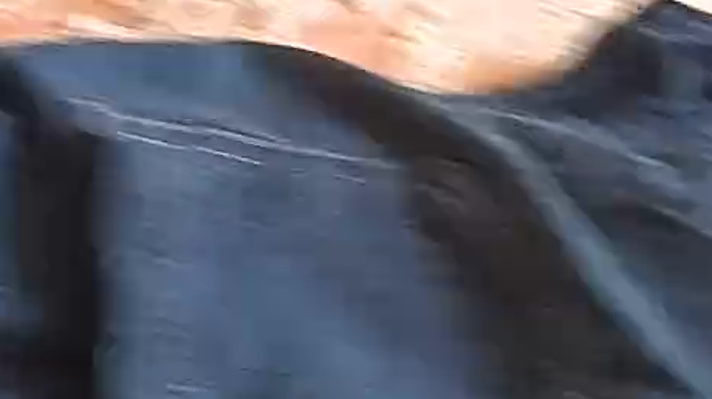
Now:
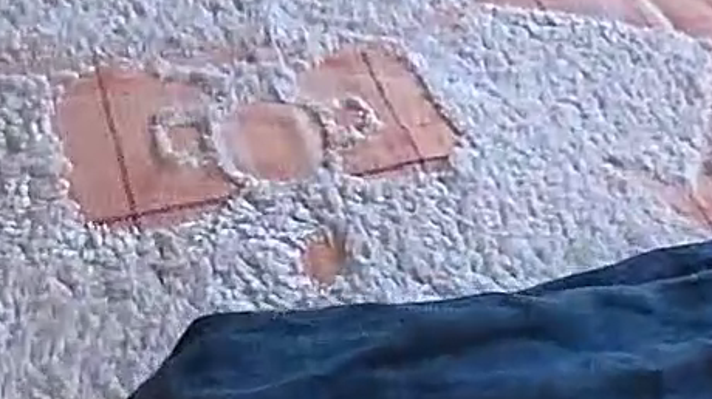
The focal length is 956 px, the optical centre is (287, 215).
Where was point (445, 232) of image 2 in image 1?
out of view
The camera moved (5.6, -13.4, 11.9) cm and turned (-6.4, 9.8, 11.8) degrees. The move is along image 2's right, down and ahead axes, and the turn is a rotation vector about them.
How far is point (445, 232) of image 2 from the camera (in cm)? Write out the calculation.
Same point in image 1: out of view, so can't triangulate
Depth by eye: about 23.2 cm
